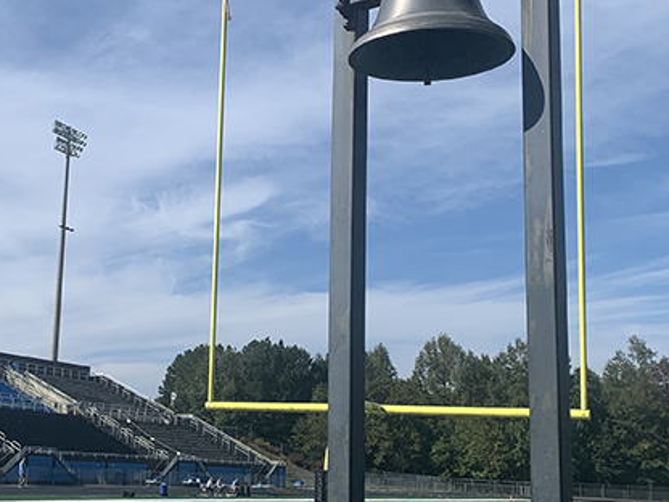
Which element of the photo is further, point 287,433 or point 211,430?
point 287,433

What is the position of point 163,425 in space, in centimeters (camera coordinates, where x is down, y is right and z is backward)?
(1017, -999, -6177)

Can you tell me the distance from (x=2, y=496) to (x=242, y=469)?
2581 centimetres

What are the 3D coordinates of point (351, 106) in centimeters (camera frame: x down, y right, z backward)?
(-68, 8, -507)

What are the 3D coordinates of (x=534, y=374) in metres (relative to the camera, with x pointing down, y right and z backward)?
(0.50, 0.80, -4.51)

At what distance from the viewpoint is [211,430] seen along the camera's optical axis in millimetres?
64153

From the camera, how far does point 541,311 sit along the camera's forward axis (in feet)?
14.7

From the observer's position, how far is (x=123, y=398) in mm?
67525

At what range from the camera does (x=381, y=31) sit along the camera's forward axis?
16.1 feet

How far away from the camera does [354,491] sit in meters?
4.77

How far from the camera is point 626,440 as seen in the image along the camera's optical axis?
68.0m

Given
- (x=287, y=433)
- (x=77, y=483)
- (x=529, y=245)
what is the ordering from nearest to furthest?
(x=529, y=245), (x=77, y=483), (x=287, y=433)

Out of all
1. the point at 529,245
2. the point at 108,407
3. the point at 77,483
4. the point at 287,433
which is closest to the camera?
the point at 529,245

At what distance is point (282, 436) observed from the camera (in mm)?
78817

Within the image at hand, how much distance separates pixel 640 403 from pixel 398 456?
1543 cm

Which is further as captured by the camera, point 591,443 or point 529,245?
point 591,443

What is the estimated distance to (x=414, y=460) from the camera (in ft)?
236

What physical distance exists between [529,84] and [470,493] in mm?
61656

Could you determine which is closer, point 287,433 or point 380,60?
point 380,60

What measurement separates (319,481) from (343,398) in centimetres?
186

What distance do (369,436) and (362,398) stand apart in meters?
62.2

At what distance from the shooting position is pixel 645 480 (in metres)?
67.5

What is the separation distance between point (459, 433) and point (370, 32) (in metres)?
68.4
